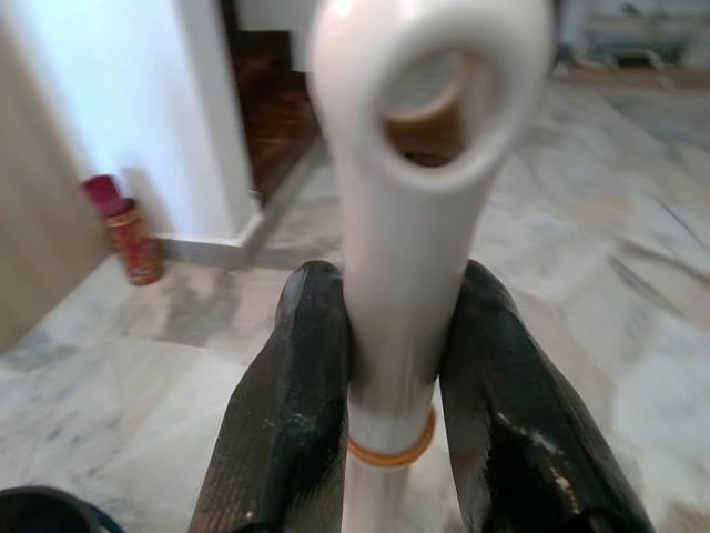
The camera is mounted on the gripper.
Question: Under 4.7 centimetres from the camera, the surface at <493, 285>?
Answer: no

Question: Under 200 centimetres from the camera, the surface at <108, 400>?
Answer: yes

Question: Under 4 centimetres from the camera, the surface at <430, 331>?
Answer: no

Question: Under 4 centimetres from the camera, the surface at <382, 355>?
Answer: no

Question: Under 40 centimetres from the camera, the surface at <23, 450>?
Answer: no

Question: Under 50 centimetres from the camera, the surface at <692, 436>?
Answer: no

